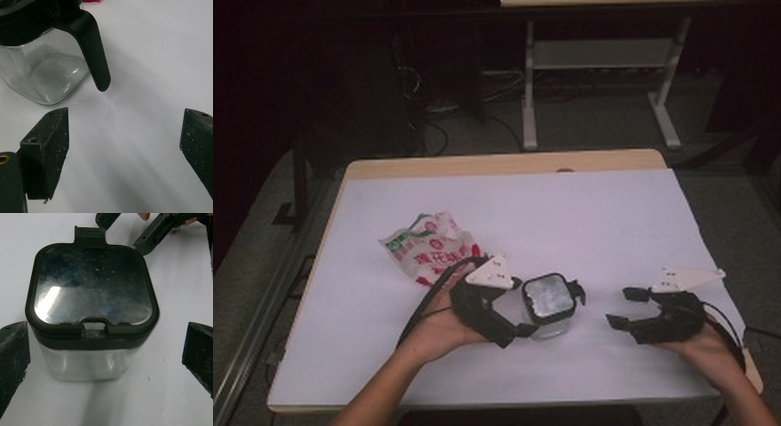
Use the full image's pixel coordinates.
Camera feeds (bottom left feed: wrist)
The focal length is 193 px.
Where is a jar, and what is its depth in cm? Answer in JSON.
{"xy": [92, 315], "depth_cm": 9.9}
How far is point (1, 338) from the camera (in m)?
0.077
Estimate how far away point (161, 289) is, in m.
0.232
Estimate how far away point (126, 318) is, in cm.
9.9
